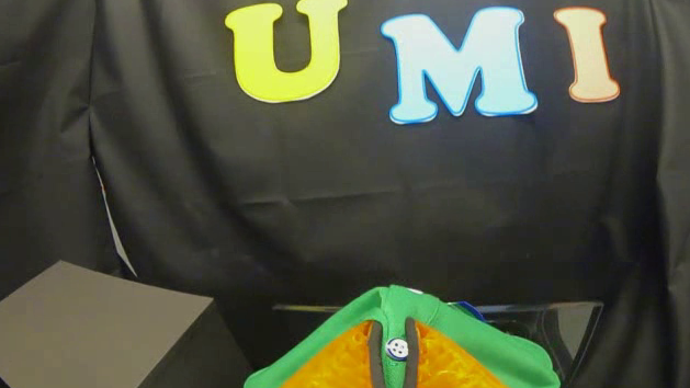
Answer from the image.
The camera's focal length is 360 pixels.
Comparing the spot at pixel (398,52) with the dark glossy panel at (561,323), the nearer to the camera is the dark glossy panel at (561,323).
The actual distance between the spot at pixel (293,160) and the black cloth wall at (395,187) is close to 10.4 inches.
From the viewpoint of this photo, the black cloth wall at (395,187) is 33.8 inches away.
The depth at the spot at pixel (230,55) is 33.2 inches.
Measured point to point, the dark glossy panel at (561,323) and the spot at pixel (170,294) are 18.3 inches apart.
